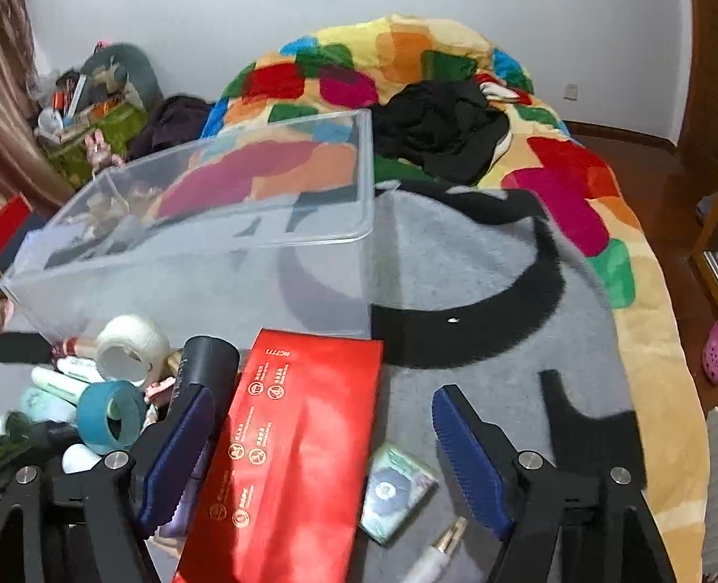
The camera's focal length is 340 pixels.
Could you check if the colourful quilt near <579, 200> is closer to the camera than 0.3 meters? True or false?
False.
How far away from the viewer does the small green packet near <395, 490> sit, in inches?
Roughly 4.4 inches.
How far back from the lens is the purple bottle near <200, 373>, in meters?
Roughly 0.124 meters.
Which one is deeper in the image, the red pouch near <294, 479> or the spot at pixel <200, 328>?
The spot at pixel <200, 328>.
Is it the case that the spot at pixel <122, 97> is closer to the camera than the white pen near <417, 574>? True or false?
False.
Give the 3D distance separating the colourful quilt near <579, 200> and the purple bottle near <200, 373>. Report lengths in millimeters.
Roughly 515 millimeters.
